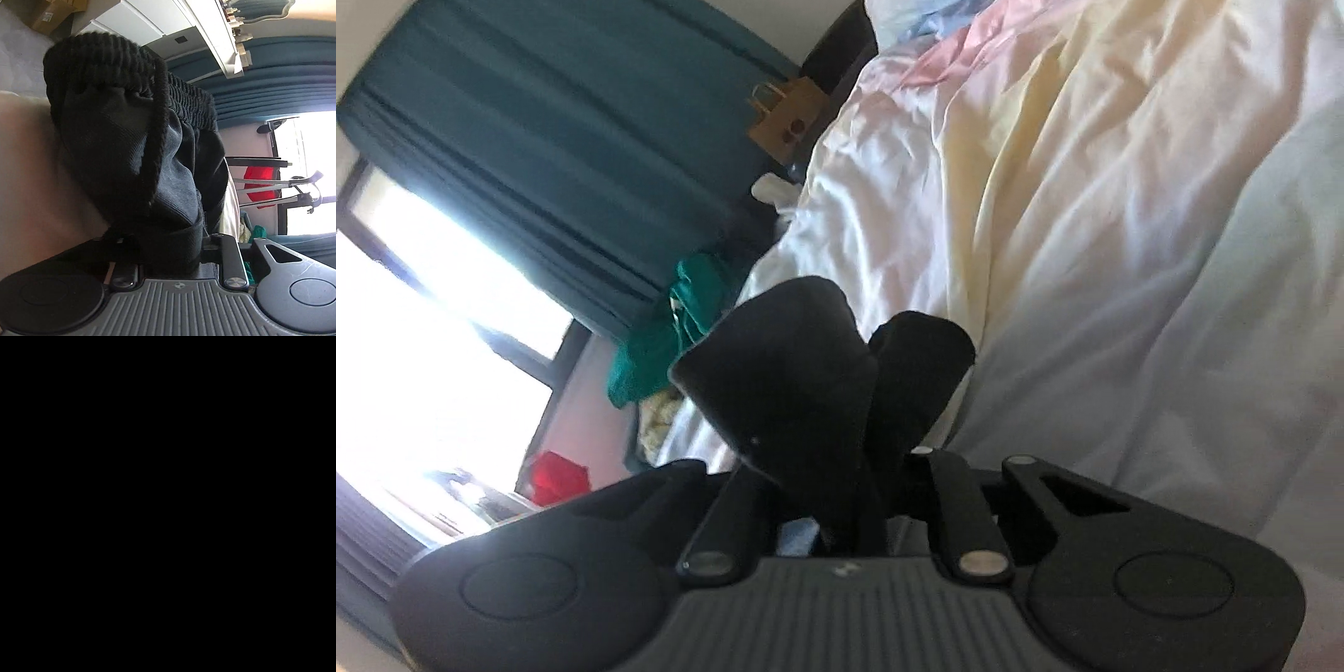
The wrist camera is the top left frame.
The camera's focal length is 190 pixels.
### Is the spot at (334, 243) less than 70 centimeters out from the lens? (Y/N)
N

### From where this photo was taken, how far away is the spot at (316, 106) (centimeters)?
144.4 centimeters or so.

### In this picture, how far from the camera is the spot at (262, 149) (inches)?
70.4 inches or so.

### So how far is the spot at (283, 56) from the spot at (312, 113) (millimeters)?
roughly 672 millimeters

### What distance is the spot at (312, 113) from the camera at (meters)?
Around 1.485 meters.

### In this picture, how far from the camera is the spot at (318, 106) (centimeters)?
The spot at (318, 106) sits about 143.1 centimeters away.

